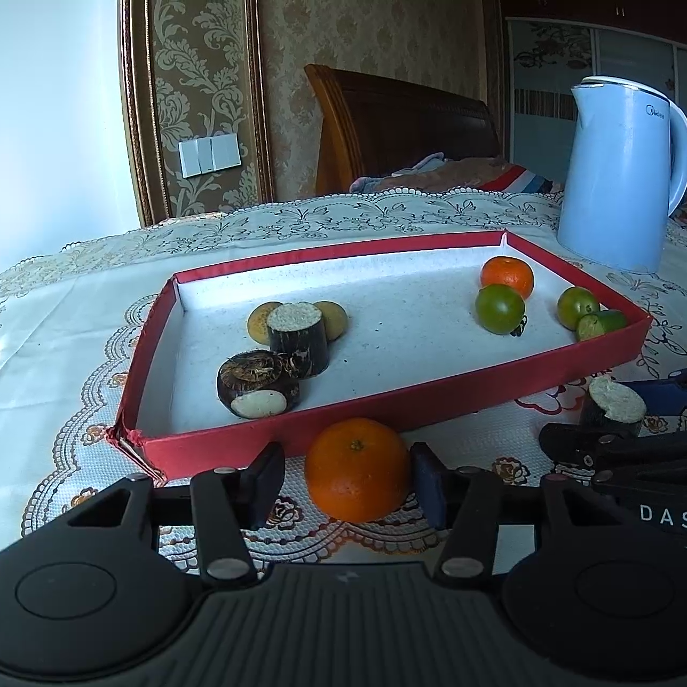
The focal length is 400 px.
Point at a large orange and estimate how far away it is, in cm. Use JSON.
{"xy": [357, 461], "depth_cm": 14.0}
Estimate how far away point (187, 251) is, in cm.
46.3
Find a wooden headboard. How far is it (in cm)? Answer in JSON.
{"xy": [381, 126], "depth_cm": 125.7}
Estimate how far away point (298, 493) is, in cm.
16.5
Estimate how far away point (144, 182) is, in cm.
72.6
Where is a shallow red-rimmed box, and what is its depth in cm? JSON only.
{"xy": [156, 405], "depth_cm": 19.7}
